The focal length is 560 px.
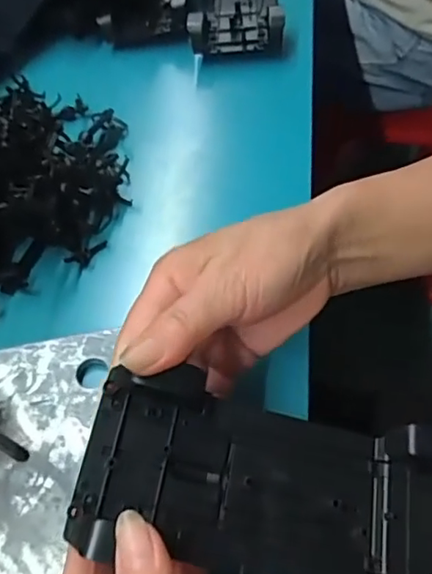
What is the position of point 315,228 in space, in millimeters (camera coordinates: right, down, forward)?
(47, -28, 265)

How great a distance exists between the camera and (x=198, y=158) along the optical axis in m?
0.430

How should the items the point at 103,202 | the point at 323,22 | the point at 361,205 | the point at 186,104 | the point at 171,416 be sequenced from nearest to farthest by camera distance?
the point at 171,416 < the point at 361,205 < the point at 103,202 < the point at 186,104 < the point at 323,22

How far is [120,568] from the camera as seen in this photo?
7.96 inches

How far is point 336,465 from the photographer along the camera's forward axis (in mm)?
259

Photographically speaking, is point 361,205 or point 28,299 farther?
point 28,299

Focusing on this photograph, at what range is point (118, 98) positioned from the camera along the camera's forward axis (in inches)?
17.72

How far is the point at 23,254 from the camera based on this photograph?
0.373m

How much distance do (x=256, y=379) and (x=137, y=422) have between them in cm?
7.6

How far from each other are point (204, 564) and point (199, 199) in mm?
249

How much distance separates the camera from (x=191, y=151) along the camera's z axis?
1.414ft

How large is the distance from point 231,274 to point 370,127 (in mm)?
672

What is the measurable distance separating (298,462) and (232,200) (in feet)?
0.713

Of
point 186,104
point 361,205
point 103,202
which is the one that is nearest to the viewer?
point 361,205

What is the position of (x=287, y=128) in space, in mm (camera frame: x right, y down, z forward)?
(60, -134, 472)

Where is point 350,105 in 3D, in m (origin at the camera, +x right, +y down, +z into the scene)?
(0.190, -0.258, 0.791)

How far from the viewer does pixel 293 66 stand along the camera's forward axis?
48.4 cm

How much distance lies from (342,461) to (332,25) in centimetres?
64.1

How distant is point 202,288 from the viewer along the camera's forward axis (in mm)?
246

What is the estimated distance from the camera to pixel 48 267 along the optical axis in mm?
373

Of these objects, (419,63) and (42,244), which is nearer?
(42,244)

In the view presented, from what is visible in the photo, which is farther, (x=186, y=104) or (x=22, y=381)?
(x=186, y=104)

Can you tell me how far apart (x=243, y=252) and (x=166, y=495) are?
10.9cm
